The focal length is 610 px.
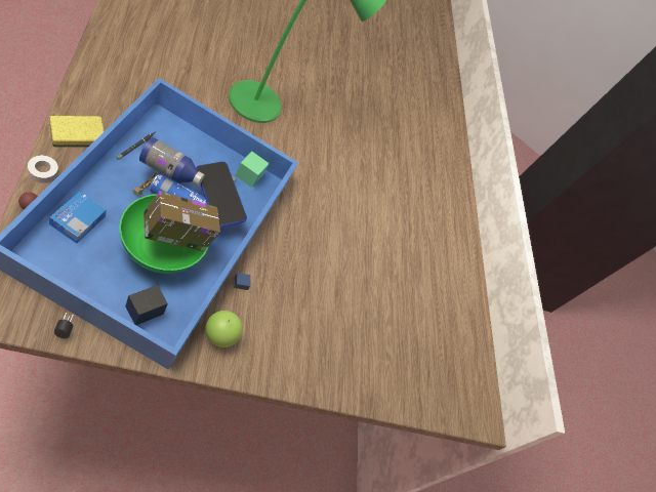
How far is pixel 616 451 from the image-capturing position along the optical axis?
2563mm

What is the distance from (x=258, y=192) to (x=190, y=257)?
28.4 cm

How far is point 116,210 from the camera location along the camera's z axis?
1.308 m

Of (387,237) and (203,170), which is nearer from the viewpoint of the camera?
(203,170)

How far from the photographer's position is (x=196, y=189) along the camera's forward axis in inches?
56.08

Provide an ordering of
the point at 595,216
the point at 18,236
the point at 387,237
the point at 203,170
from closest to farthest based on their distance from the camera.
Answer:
the point at 18,236, the point at 203,170, the point at 387,237, the point at 595,216

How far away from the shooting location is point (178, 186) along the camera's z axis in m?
1.344

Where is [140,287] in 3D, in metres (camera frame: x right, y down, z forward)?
(-0.388, 0.086, 1.237)

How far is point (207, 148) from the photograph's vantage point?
1.504 metres

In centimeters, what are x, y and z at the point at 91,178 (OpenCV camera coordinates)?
(-52.8, -15.0, 132.5)

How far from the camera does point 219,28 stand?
69.54 inches

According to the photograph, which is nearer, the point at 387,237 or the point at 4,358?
the point at 387,237

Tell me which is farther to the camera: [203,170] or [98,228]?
[203,170]

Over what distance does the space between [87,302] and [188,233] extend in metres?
0.238

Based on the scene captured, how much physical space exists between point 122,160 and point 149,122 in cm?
14.3

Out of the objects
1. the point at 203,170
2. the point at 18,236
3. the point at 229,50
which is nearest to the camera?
the point at 18,236

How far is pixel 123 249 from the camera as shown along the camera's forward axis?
1266 mm

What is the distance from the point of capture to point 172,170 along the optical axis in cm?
131.1

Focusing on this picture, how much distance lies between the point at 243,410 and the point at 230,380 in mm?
855

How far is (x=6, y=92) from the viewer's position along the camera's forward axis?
2.298 m

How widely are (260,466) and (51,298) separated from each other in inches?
41.43

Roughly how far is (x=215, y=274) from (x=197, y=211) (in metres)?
0.166

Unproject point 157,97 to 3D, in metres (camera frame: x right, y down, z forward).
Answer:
(-0.429, -0.372, 1.500)
